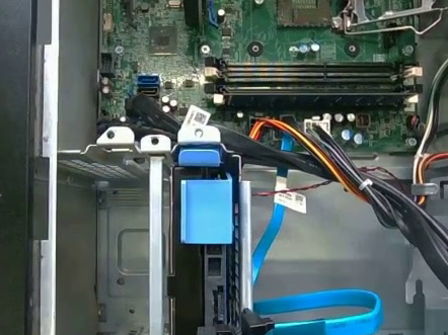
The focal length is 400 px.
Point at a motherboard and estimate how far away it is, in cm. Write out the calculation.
Location: (223, 28)
Endpoints: (101, 48), (415, 48)
Span in pixels = 415 - 101 = 314 px
Actual span ≈ 24.1 cm
Depth = focal length * actual span / span in pixels = 400 * 24.1 / 314 = 30.7 cm
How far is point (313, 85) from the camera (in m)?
0.303
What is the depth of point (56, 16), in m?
0.157
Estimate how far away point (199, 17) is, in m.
0.272
